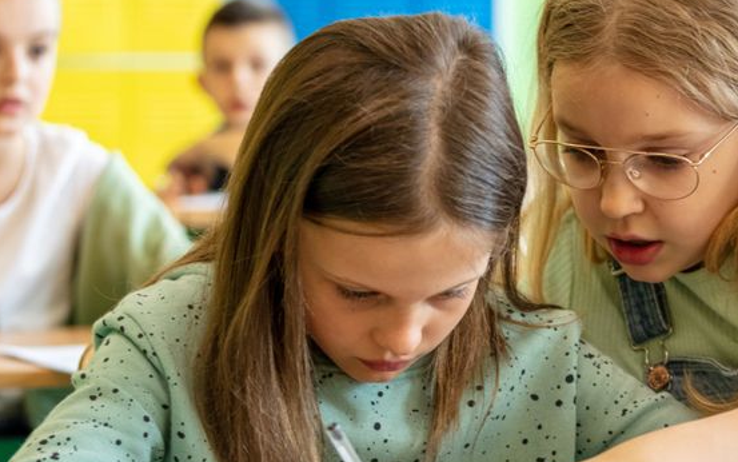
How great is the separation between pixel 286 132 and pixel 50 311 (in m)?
1.56

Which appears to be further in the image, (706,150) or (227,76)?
(227,76)

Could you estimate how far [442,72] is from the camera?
4.08ft

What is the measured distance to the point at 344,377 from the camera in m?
1.32

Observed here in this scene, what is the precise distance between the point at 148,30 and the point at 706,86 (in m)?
4.74

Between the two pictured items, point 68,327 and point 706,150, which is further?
point 68,327

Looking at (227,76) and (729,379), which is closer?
(729,379)

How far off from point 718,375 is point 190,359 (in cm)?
49

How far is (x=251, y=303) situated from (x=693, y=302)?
48 cm

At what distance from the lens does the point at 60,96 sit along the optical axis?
5.83 m

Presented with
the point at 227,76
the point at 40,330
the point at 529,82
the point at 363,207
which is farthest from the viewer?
the point at 227,76

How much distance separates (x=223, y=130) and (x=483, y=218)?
10.6 feet

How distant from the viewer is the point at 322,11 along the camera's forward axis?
19.8 feet

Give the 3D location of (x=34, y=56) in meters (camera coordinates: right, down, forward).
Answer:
(-0.58, -0.30, 2.83)

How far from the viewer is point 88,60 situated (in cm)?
587

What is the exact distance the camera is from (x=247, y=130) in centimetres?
129

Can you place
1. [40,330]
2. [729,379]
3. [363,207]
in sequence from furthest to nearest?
[40,330], [729,379], [363,207]

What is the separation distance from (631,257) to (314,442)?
0.35 m

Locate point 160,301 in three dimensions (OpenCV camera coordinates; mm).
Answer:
(-162, 54, 1282)

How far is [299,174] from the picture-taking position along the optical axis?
1.21 meters

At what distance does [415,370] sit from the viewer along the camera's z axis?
53.1 inches

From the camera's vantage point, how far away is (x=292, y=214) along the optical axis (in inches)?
47.8

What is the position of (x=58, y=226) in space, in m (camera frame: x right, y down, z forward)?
(-0.51, -0.01, 2.71)
